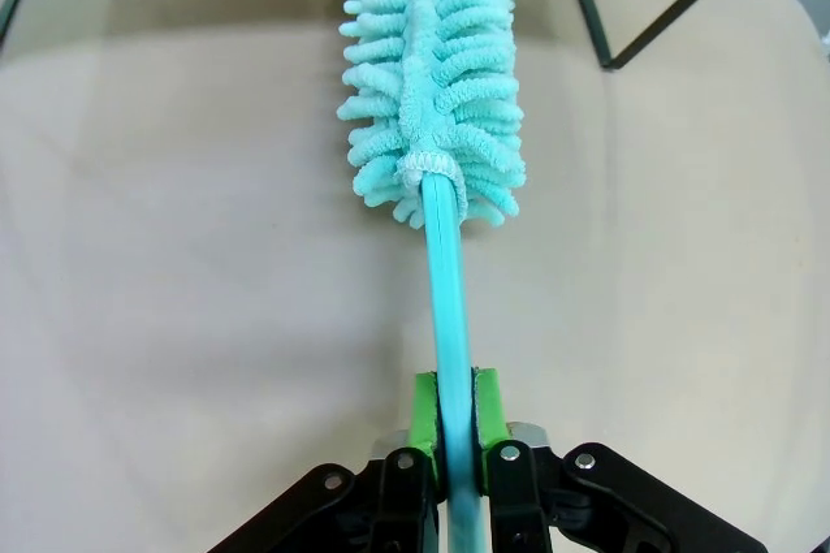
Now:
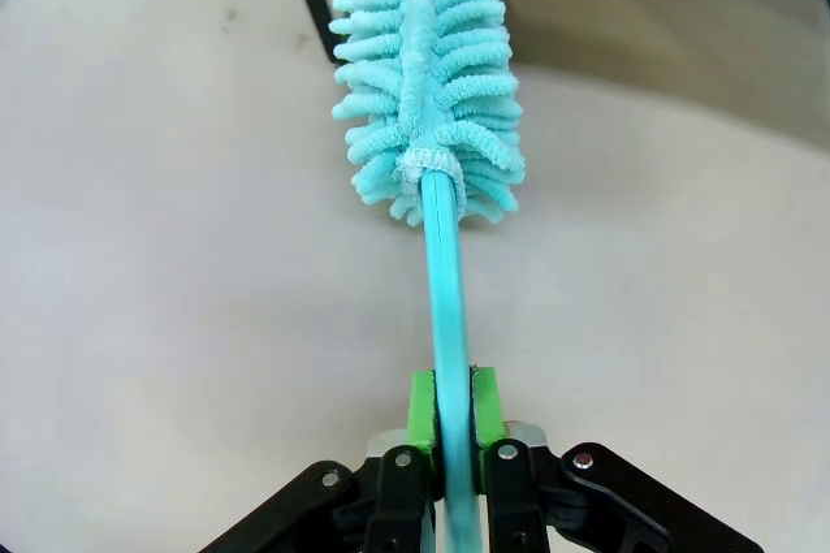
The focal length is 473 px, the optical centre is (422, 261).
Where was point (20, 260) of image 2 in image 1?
out of view
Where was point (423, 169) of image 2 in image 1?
moved
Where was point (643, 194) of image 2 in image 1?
[239, 118]
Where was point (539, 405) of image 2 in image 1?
[143, 370]
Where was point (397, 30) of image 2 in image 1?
moved
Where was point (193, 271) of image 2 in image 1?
out of view
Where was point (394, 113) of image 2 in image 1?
moved
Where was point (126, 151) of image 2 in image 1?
out of view
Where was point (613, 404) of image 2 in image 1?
[227, 359]
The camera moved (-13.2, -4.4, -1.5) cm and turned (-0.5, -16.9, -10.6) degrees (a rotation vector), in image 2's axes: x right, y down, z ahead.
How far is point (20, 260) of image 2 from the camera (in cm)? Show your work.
In image 1: out of view, so can't triangulate
Depth by eye: about 24.7 cm
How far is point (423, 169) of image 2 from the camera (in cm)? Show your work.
In image 1: it moved, so can't triangulate
Depth by eye: about 14.1 cm
